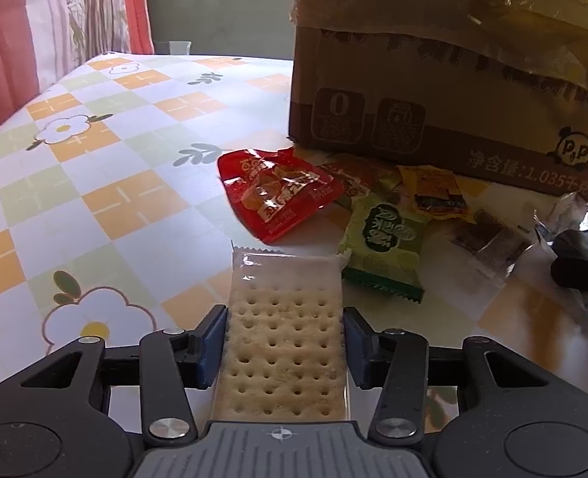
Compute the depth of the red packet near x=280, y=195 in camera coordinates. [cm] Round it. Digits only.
23
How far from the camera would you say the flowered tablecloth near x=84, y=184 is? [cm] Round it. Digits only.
24
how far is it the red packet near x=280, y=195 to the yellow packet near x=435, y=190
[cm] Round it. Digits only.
11
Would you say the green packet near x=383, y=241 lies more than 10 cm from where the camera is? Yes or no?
Yes.
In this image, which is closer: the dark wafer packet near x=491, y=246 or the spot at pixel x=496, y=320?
spot at pixel x=496, y=320
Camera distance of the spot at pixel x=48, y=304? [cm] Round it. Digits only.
17
